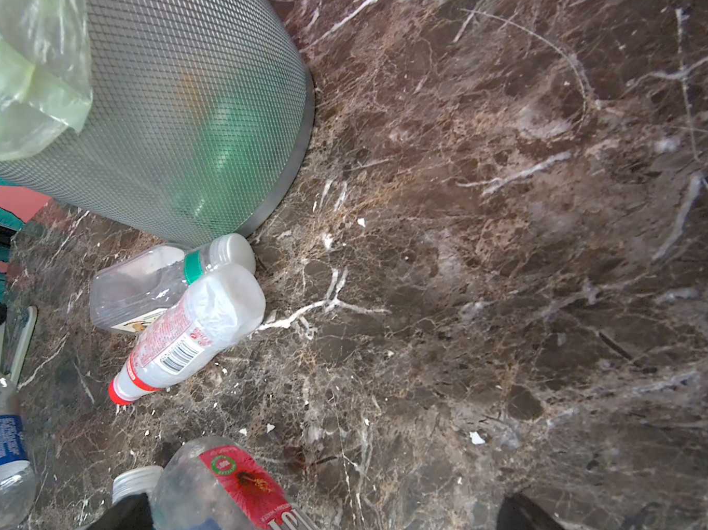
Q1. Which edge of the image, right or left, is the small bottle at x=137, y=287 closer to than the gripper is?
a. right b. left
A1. b. left

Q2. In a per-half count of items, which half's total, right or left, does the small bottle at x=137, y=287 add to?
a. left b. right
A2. a. left

